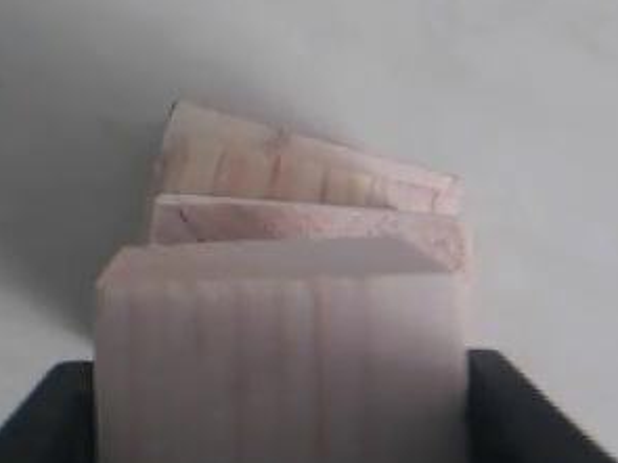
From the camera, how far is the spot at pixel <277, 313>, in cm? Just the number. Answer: 11
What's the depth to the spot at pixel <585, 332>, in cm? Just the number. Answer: 35
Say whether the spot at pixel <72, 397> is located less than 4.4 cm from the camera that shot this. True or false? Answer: false
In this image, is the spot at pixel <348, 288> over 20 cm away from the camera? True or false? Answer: false
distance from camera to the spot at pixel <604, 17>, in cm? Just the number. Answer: 35
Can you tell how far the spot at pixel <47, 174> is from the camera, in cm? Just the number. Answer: 33
